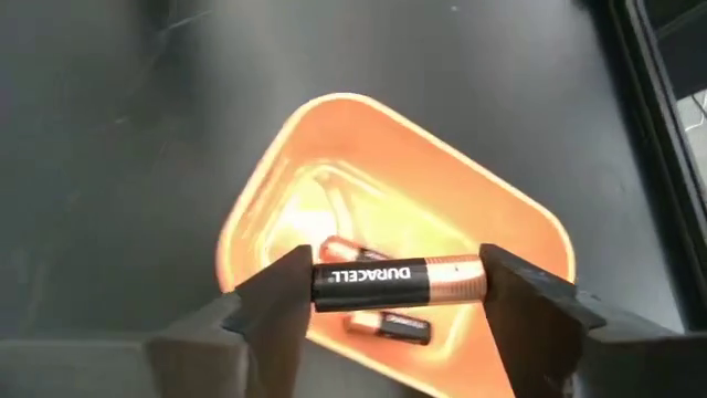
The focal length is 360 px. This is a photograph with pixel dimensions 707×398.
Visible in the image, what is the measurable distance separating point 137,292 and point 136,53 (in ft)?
0.44

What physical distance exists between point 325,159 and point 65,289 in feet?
0.48

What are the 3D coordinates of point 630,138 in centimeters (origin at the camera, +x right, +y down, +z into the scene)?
(23.6, -5.3, 30.5)

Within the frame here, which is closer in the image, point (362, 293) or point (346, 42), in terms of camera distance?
point (362, 293)

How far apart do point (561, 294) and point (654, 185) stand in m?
0.31

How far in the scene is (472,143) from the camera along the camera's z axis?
0.26m

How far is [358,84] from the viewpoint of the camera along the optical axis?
24.1cm

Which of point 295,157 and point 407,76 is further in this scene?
point 407,76

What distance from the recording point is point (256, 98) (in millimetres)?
219

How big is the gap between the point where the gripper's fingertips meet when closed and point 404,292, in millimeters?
15

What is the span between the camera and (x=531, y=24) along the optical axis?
29.8 centimetres

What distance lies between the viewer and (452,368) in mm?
198

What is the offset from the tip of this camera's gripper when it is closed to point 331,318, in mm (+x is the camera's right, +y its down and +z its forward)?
(-24, 49, 94)

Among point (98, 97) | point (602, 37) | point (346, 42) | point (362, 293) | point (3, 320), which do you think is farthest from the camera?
point (602, 37)

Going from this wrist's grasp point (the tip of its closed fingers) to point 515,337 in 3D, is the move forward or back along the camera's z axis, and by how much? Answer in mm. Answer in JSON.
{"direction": "back", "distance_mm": 27}

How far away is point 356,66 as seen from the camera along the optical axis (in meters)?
0.24

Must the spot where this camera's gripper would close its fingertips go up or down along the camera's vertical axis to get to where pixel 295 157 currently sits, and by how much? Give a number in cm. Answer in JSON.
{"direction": "up", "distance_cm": 4.3}

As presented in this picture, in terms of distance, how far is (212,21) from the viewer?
0.22 m

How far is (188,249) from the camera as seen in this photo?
19.1 centimetres

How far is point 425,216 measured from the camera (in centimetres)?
23.3

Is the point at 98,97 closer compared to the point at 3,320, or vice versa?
the point at 3,320

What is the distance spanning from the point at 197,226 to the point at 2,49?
0.434 ft

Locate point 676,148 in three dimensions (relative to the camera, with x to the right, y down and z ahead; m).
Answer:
(0.268, -0.043, 0.297)

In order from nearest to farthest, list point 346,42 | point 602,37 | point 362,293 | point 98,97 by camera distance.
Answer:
1. point 362,293
2. point 98,97
3. point 346,42
4. point 602,37

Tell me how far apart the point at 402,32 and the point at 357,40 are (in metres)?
0.04

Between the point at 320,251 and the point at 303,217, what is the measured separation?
0.077 feet

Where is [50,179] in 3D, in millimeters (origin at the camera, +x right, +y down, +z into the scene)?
(-154, -10, 178)
